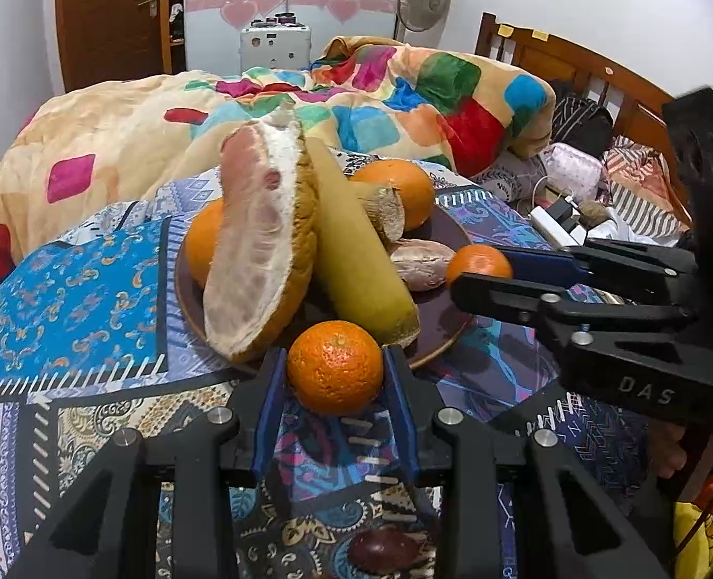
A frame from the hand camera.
(1) As seen in the photo, which lies farther from the camera: the dark plate near (447,323) or the multicoloured blanket near (389,91)?
Solution: the multicoloured blanket
(2) How much further from the lens than the point at (323,306) is the point at (569,214)?
Solution: About 447 mm.
(3) How far from the camera would you say the point at (309,38) is?
Solution: Approximately 1257 mm.
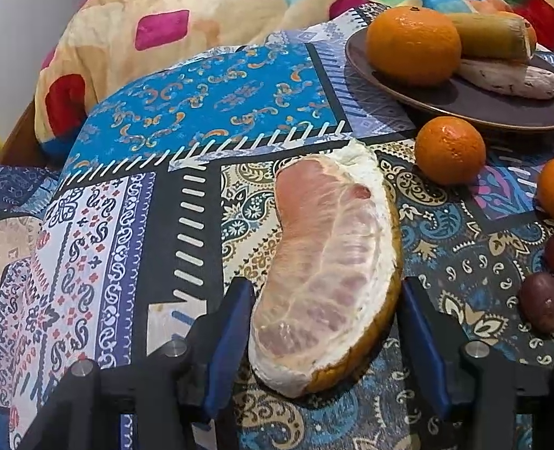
(4) As seen in the photo, which lies farther from the camera: the table near (164,107) or the point at (403,335)?
Solution: the table near (164,107)
(5) How much further from the lens than the peeled pomelo wedge near (332,252) is the point at (288,130)?
Solution: About 82 mm.
(6) How far from the camera would you say the point at (523,274) is?
Solution: Approximately 114 mm.
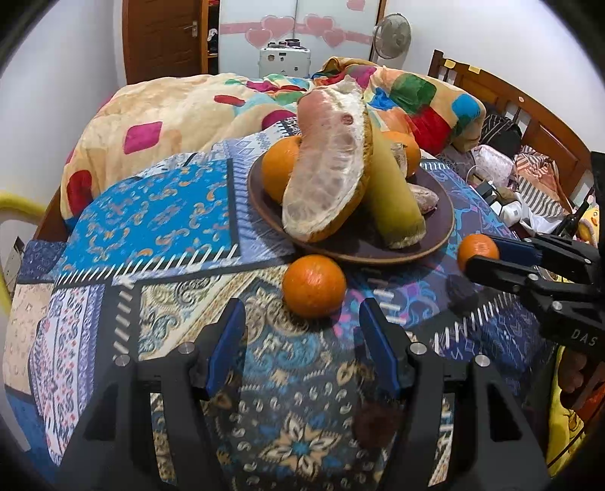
(7) As seen in the photo, which lies farther from the camera: the pomelo wedge near (328,178) or the plate near (442,230)?
Solution: the plate
(8) How far from the camera would you say the colourful patchwork blanket near (182,110) is?
Solution: Approximately 414 mm.
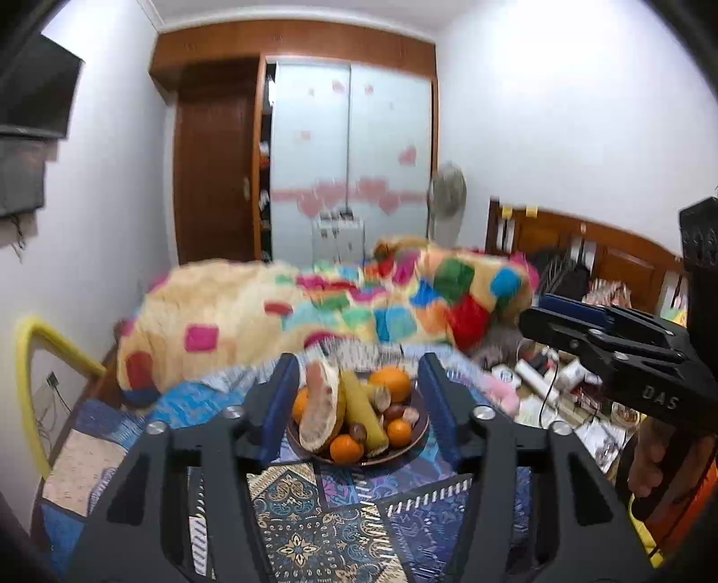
(9) As seen in the photo, which lies farther from the camera: the point at (235,299) or the plate near (406,451)?
Solution: the point at (235,299)
(10) How far from the camera would you say the fan near (447,200) is?
Solution: Approximately 1824 mm.
